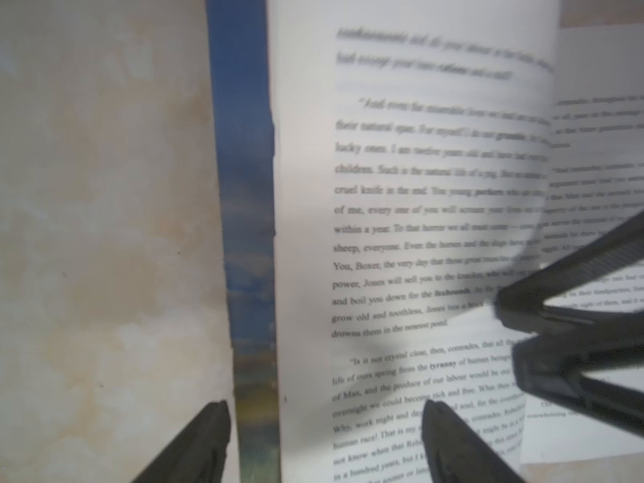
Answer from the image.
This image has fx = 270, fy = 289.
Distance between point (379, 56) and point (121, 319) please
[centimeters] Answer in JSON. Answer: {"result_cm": 15.9}
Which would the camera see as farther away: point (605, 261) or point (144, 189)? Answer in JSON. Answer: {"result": "point (144, 189)"}
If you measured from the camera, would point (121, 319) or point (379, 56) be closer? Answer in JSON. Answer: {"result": "point (379, 56)"}
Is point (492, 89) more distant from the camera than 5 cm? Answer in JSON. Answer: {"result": true}
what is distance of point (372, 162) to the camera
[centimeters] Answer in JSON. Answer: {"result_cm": 8.6}
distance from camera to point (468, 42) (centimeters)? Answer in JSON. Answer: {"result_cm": 8.7}
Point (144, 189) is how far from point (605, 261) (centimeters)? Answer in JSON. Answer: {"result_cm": 18.5}
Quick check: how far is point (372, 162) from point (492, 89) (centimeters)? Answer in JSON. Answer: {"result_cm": 5.0}
